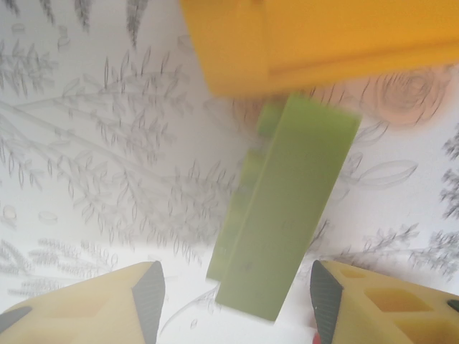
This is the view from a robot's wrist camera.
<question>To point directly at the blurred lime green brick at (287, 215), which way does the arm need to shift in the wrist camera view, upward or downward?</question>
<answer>up</answer>
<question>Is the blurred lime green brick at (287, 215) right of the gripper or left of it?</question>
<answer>right</answer>
